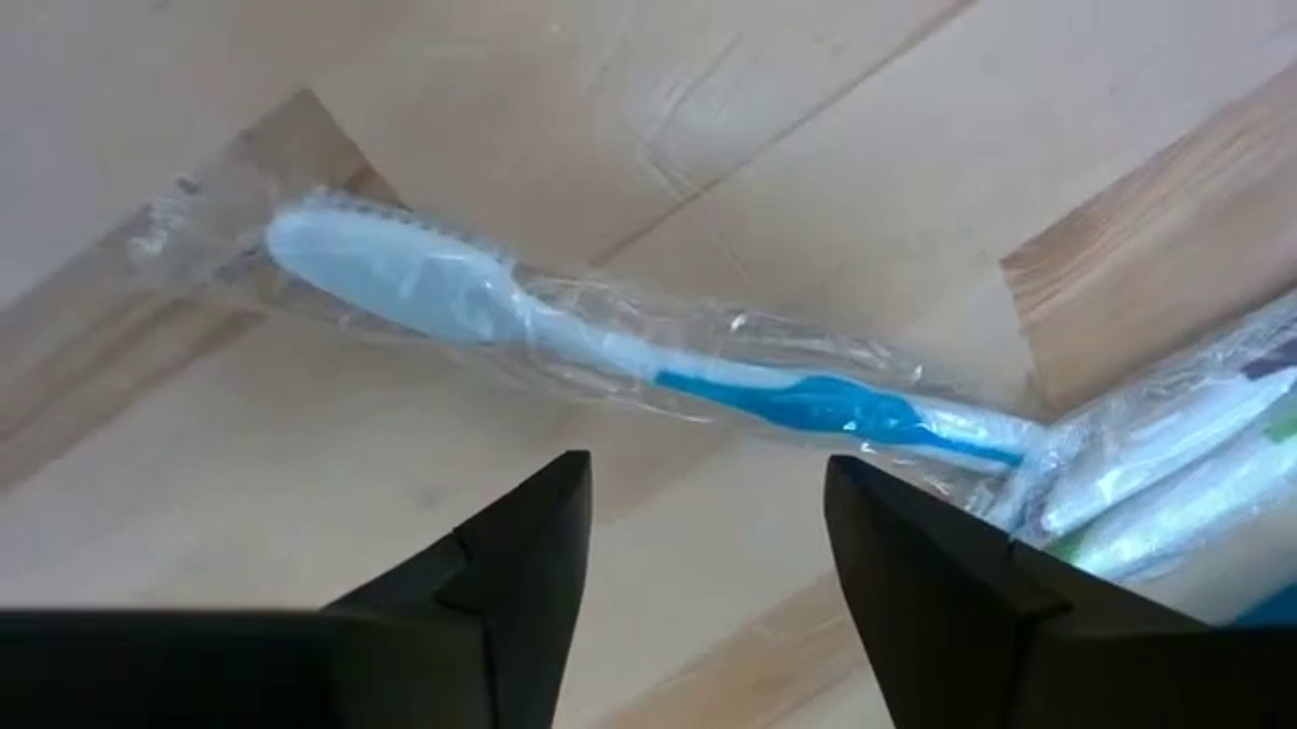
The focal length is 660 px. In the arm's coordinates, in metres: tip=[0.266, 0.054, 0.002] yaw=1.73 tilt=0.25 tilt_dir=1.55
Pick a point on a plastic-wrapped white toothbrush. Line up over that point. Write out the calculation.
Plastic-wrapped white toothbrush: pixel (606, 347)
Going straight down, the gripper lands at: (687, 438)
Gap right in the image ≈ -0.015 m
Gap up in the image ≈ 0.020 m
Image right, in the arm's axes = (cos(yaw), sin(yaw)) = (cos(1.73), sin(1.73)) = (-0.159, 0.987)
Image up, in the arm's axes = (-sin(yaw), cos(yaw)) = (-0.987, -0.159)
Move = gap right * image right + gap up * image up = -0.015 * (-0.159, 0.987) + 0.020 * (-0.987, -0.159) = (-0.017, -0.018) m
New position = tip + move = (0.266, 0.054) + (-0.017, -0.018) = (0.249, 0.036) m
Distance to move = sqrt((-0.017)^2 + (-0.018)^2) = 0.025 m
Already lined up (within 0.02 m)? 0.025 >= 0.02, so no
